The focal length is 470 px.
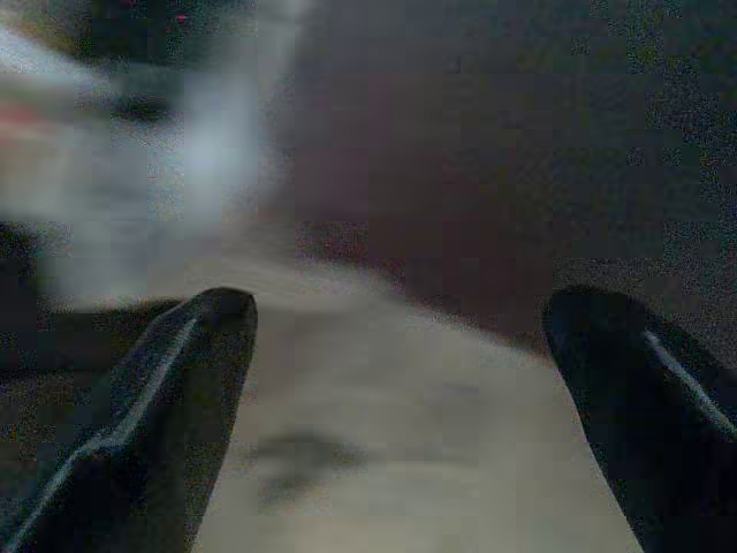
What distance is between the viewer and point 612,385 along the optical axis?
7.7 cm

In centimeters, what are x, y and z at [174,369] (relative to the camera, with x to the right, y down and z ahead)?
(-2.8, 1.3, 6.6)

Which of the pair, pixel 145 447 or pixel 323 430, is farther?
pixel 323 430

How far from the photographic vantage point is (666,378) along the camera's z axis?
0.216 ft

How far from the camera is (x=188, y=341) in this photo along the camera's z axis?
7.0 cm

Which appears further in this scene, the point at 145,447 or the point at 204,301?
the point at 204,301

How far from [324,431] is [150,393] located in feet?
2.684

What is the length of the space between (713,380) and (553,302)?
0.121 ft

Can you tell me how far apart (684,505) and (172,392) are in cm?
7.2

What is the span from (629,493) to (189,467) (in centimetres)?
6.9

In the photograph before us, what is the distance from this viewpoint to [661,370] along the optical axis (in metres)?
0.067

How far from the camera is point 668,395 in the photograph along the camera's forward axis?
0.065 metres

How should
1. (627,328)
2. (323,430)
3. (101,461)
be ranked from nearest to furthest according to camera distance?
(101,461), (627,328), (323,430)

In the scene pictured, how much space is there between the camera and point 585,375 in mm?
85

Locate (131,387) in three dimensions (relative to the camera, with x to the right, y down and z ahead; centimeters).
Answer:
(-3.3, 1.5, 6.3)

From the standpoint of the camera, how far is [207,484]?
3.01 inches

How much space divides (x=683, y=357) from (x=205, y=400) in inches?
2.83

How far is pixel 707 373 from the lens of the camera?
0.213 feet

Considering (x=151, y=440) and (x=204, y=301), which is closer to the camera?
(x=151, y=440)

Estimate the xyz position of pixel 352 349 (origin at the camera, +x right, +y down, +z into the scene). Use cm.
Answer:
(-3.8, 12.5, 83.8)

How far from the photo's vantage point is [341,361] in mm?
843

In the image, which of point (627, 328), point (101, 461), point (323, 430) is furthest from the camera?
point (323, 430)
